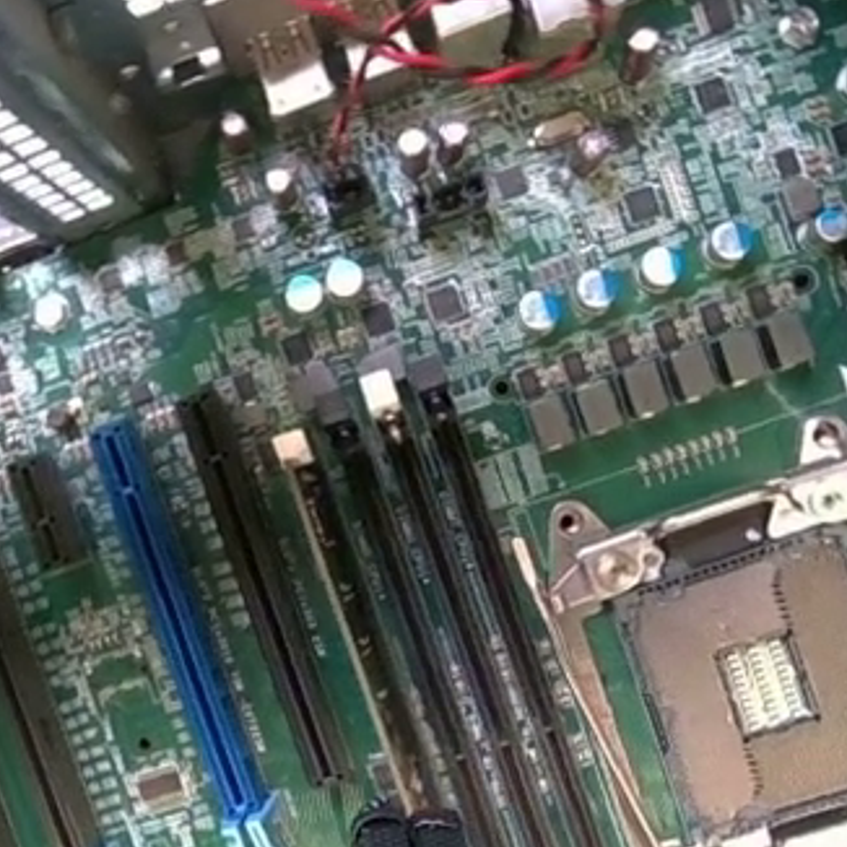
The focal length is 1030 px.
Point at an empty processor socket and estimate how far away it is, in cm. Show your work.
Location: (770, 682)
Edge pixels: (726, 563), (809, 814)
Apparent size = √((809 − 726)² + (814 − 563)²) = 264 px
Real size ≈ 5.7 cm
Distance from the camera = focal length × real size ÷ apparent size = 1030 × 5.7 ÷ 264 = 22.2 cm
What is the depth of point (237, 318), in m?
0.226
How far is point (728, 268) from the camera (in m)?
0.215
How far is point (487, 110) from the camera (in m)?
0.218
